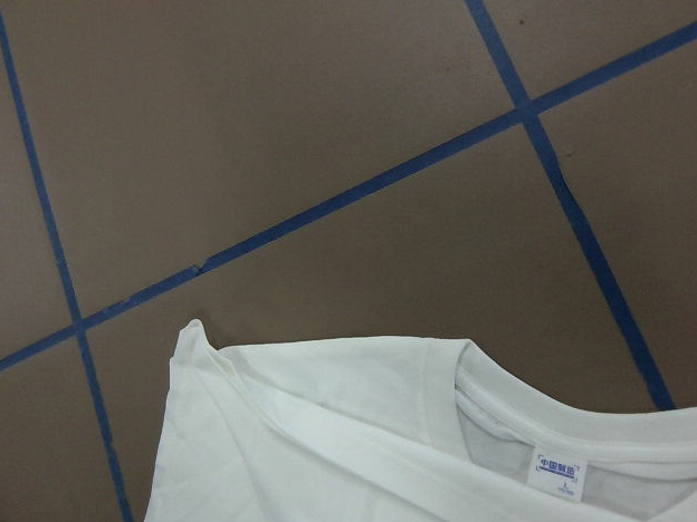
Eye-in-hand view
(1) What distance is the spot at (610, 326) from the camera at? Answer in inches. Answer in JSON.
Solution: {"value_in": 12.1}
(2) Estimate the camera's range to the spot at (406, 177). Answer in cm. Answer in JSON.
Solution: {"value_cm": 35.3}
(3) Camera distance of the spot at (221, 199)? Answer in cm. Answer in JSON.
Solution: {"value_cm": 39.8}
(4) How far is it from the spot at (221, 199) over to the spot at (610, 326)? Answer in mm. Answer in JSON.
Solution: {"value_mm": 283}
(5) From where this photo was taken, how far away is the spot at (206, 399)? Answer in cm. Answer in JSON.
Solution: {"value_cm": 37.9}
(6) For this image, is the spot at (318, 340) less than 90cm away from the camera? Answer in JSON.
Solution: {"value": true}
